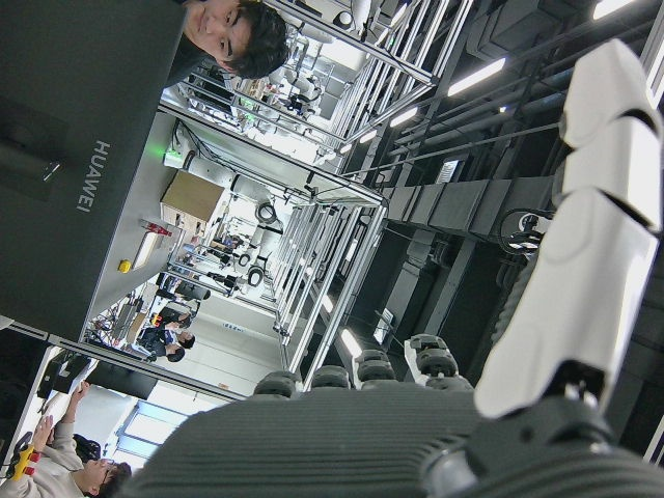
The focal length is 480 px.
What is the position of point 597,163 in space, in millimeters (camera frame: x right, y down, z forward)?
(56, -19, 103)

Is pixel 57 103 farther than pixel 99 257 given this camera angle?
No

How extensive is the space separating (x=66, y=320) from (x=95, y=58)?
0.389m

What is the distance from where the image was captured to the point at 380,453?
96 mm

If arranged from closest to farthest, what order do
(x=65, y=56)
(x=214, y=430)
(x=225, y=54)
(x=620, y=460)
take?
(x=620, y=460) < (x=214, y=430) < (x=65, y=56) < (x=225, y=54)

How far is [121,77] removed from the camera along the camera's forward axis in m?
0.662

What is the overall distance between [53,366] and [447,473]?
2.520 metres

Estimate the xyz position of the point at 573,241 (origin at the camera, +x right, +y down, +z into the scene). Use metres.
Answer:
(0.049, -0.002, 0.098)

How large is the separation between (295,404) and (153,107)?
2.162 ft

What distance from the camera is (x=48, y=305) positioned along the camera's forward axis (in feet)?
2.398

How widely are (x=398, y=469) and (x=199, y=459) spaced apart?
3.9cm

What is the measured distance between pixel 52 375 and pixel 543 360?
99.68 inches

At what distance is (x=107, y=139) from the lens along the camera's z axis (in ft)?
2.217

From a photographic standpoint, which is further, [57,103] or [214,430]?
[57,103]

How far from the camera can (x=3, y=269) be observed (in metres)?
0.714

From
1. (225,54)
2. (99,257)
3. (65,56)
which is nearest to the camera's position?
(65,56)

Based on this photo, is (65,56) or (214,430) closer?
(214,430)

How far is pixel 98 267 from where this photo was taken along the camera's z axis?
720 millimetres

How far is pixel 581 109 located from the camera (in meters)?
0.113

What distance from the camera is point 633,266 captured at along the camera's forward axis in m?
0.093

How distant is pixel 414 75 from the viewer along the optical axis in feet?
7.563

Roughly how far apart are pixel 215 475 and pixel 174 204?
3.123 metres

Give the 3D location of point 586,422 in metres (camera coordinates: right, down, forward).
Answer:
(0.043, 0.029, 0.081)
